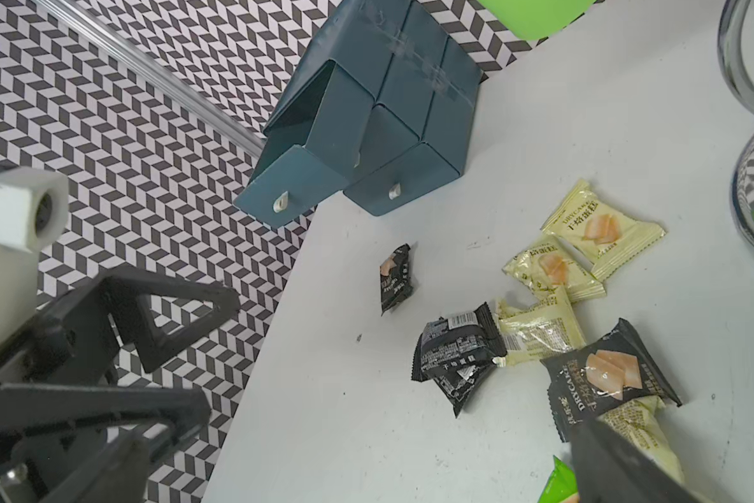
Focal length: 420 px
Sideways, where's the black cookie packet at (397, 268) compared to the fingertips? (Unit: millimeters) right: 76
Advance the TCP 710 millimetres along its approach direction: would it remain short of the black cookie packet at (397, 268)? no
